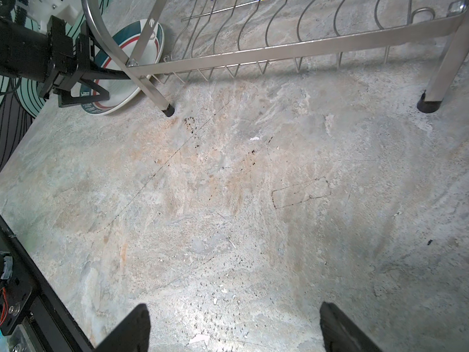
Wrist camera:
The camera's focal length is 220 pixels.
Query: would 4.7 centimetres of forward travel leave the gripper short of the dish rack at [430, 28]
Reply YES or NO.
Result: YES
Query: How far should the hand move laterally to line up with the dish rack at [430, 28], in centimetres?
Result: 12.2 centimetres right
